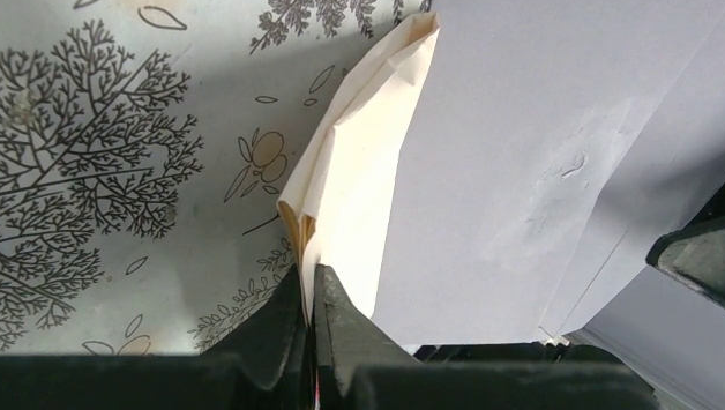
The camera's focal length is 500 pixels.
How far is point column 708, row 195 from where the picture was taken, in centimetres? 26.4
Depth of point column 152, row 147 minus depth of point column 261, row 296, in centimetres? -6.3
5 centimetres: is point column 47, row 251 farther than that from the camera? yes
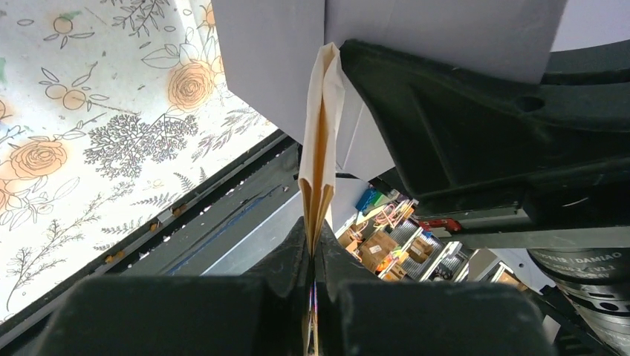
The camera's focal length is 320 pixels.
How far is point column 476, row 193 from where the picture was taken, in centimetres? 13.2
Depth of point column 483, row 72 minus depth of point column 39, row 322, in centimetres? -15.5
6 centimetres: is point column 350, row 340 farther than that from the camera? no
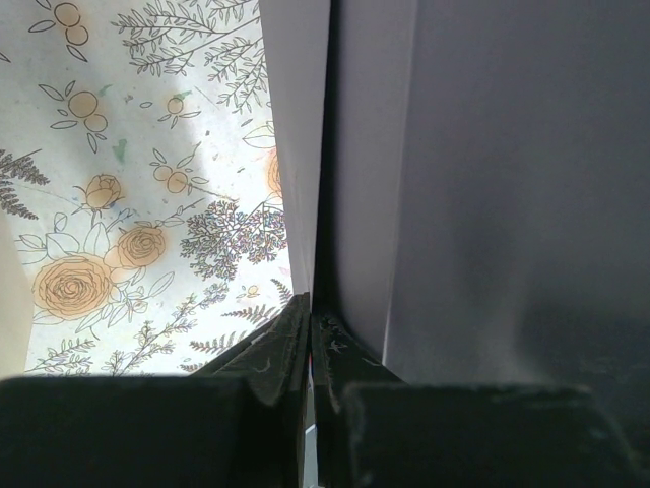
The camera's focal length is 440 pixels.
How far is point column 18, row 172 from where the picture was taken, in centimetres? 19.6
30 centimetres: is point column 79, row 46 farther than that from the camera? no
